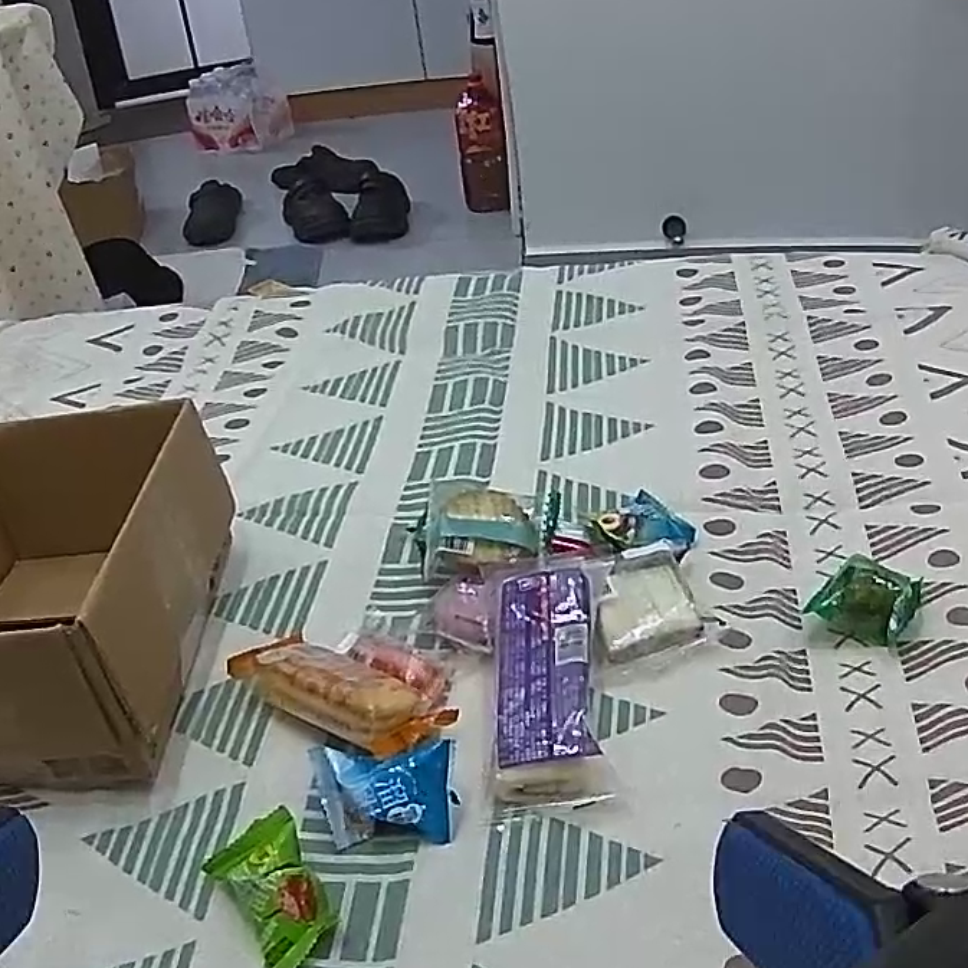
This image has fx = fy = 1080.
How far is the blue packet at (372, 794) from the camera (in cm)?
47.0
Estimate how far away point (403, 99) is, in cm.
279.7
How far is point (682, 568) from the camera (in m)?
0.55
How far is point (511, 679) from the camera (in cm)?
46.2
